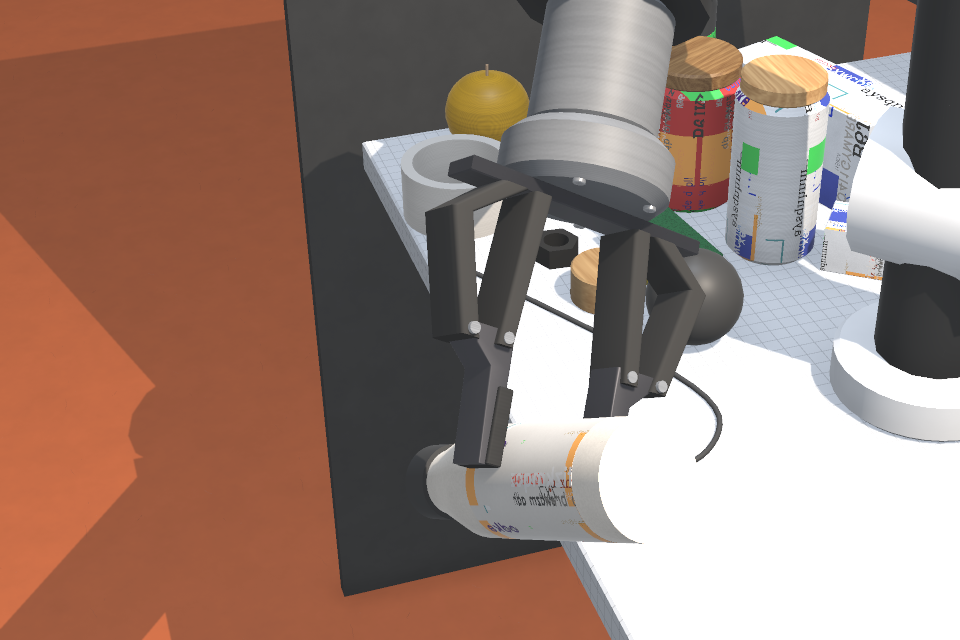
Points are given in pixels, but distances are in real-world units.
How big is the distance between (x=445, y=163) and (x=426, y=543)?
2.898ft

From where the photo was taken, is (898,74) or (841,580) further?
(898,74)

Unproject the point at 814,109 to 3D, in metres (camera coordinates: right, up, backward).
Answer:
(0.249, 0.157, -1.190)

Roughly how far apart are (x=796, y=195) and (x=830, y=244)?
0.165ft

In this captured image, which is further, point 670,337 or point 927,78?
point 927,78

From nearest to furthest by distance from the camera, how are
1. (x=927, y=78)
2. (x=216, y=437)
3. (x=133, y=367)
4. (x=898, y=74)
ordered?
(x=927, y=78) < (x=898, y=74) < (x=216, y=437) < (x=133, y=367)

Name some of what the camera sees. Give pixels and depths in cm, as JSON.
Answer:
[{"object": "jar", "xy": [700, 121], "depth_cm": 128.1}, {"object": "nut", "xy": [557, 248], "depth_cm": 126.2}]

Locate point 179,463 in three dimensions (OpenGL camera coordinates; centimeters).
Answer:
(-44.8, -21.4, -238.0)

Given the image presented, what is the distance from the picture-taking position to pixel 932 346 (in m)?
1.065

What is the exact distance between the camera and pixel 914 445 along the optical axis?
1076 millimetres

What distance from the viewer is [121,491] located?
233.0 centimetres

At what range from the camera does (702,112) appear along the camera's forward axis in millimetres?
1277

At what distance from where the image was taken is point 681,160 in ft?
4.274

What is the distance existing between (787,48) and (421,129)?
0.525m

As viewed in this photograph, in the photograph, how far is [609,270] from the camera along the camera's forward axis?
24.60 inches

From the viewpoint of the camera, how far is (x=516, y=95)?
1395mm

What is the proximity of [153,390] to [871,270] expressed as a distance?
153.8 centimetres

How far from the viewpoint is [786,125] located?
3.900 feet
